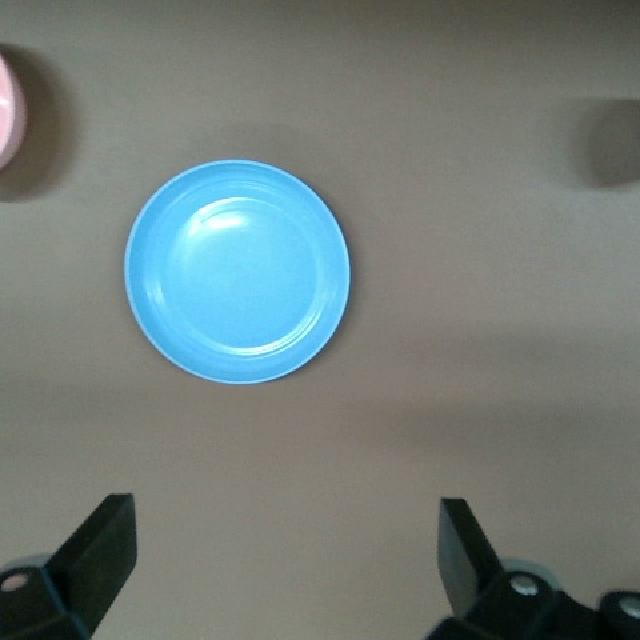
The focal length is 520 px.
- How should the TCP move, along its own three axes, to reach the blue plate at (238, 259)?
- Left by 6.7 centimetres, then up by 8.1 centimetres, then forward by 32.3 centimetres
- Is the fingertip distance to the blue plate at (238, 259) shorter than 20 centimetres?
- No
